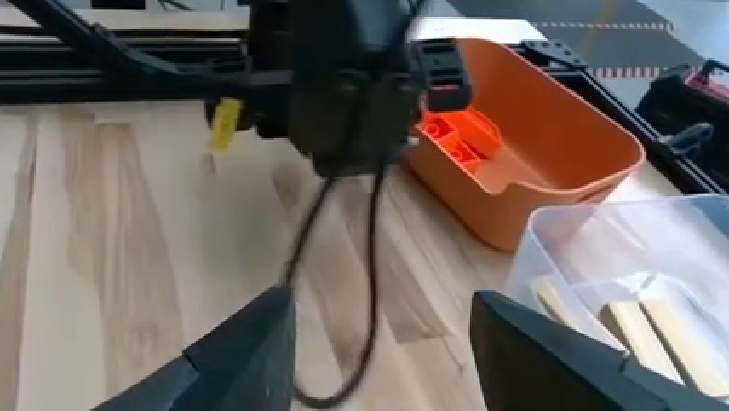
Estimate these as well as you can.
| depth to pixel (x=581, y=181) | 20 inches |
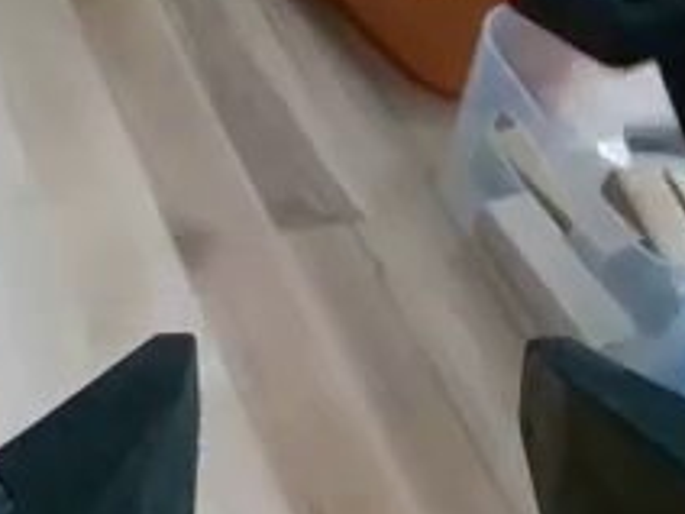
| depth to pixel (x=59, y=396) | 14 inches |
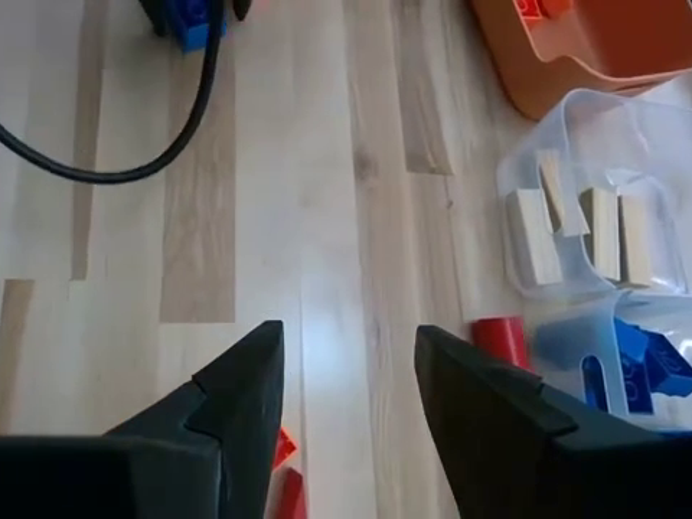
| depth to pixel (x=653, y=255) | 17 inches |
